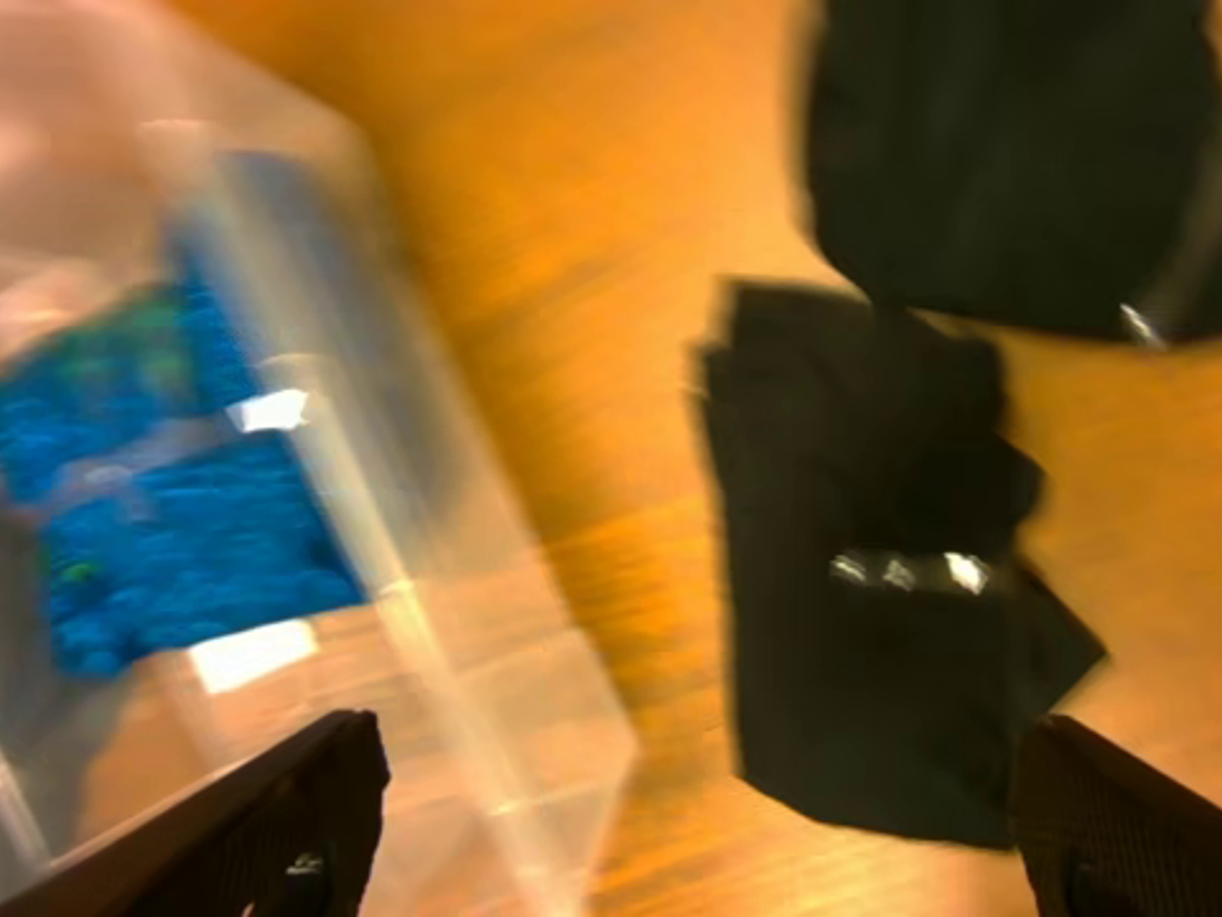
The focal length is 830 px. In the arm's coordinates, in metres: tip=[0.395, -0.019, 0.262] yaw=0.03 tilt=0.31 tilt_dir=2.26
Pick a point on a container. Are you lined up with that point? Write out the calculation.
Container: at (82, 118)
Going straight down, the gripper lands at: (817, 431)
Offset right in the picture ≈ -0.290 m
Offset up in the picture ≈ 0.123 m
Picture right, in the arm's axes = (cos(yaw), sin(yaw)) = (cos(0.03), sin(0.03)) = (1.000, 0.030)
Picture up, in the arm's axes = (-sin(yaw), cos(yaw)) = (-0.030, 1.000)
Move = offset right · picture right + offset up · picture up = -0.290 · (1.000, 0.030) + 0.123 · (-0.030, 1.000) = (-0.294, 0.114) m
Target = tip + move = (0.395, -0.019) + (-0.294, 0.114) = (0.101, 0.095) m
Length of the move = √((-0.294)² + 0.114²) = 0.315 m
Lined up (within 0.02 m)? 0.315 ≥ 0.02, so no
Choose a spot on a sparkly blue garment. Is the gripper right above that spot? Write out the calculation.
Sparkly blue garment: at (184, 531)
Going straight down, the gripper lands at: (817, 431)
Offset right in the picture ≈ -0.301 m
Offset up in the picture ≈ -0.058 m
Picture right, in the arm's axes = (cos(yaw), sin(yaw)) = (cos(0.03), sin(0.03)) = (1.000, 0.030)
Picture up, in the arm's axes = (-sin(yaw), cos(yaw)) = (-0.030, 1.000)
Move = offset right · picture right + offset up · picture up = -0.301 · (1.000, 0.030) + (-0.058) · (-0.030, 1.000) = (-0.299, -0.067) m
Target = tip + move = (0.395, -0.019) + (-0.299, -0.067) = (0.096, -0.086) m
Length of the move = √((-0.299)² + (-0.067)²) = 0.306 m
Lined up (within 0.02 m)? 0.306 ≥ 0.02, so no
